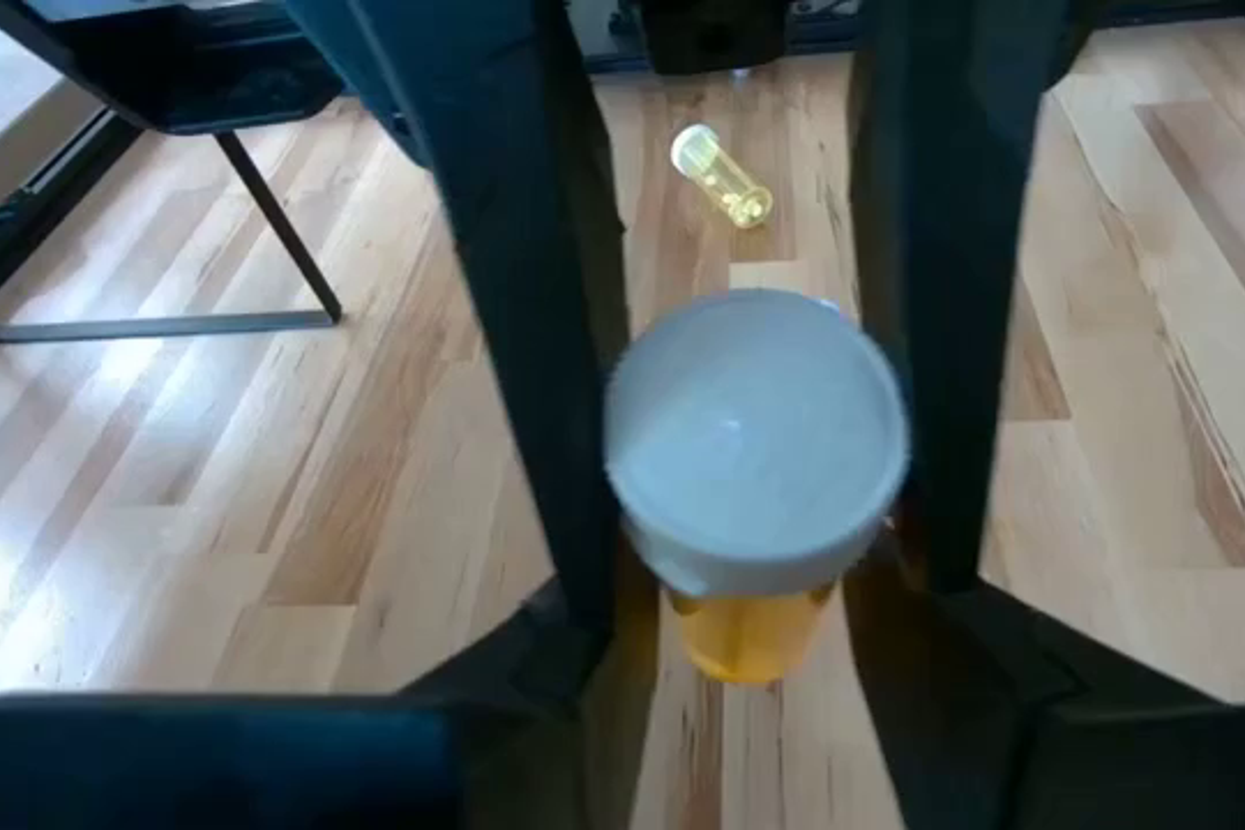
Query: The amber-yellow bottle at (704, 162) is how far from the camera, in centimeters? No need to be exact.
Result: 39 centimeters
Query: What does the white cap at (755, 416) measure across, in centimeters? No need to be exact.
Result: 3 centimeters
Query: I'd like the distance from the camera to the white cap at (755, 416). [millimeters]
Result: 68 millimeters
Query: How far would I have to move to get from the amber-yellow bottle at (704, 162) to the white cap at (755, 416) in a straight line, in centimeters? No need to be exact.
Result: 35 centimeters
